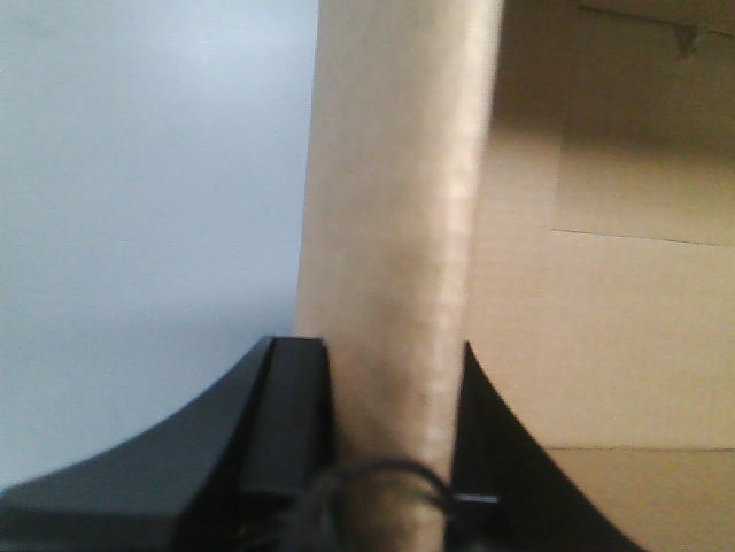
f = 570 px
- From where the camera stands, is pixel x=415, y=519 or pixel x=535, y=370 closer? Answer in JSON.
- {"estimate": "pixel x=415, y=519"}
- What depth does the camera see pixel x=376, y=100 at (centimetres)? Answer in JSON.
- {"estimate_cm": 9.8}
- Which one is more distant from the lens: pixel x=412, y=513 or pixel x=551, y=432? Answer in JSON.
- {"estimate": "pixel x=551, y=432"}
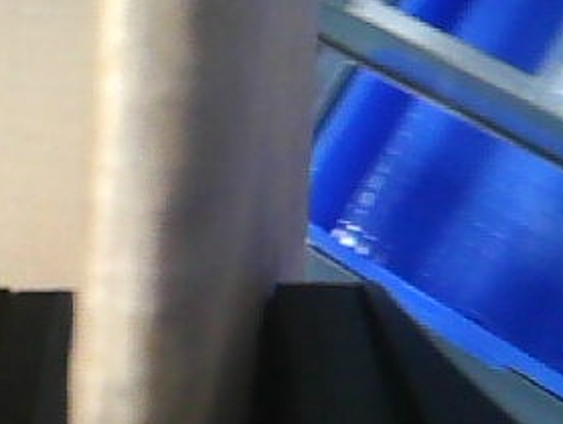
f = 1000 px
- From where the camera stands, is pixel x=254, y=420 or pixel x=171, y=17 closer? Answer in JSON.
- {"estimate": "pixel x=171, y=17"}
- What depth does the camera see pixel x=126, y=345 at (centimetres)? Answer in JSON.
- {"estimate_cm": 8.7}
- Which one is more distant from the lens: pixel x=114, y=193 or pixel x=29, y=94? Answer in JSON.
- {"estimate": "pixel x=29, y=94"}
